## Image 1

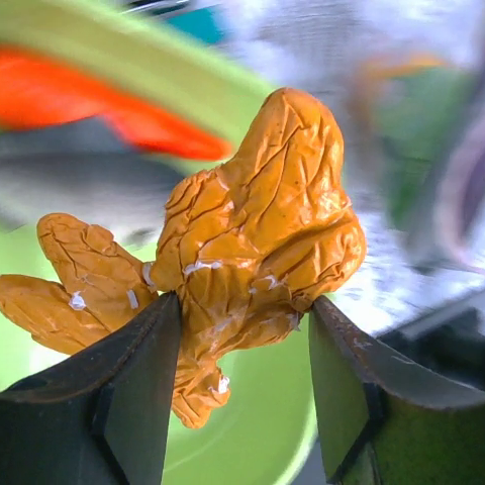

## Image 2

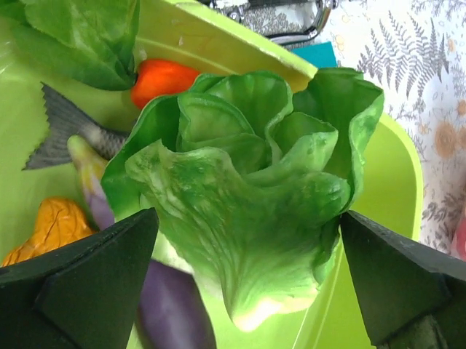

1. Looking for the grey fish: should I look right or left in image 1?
left
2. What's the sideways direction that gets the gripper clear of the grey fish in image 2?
right
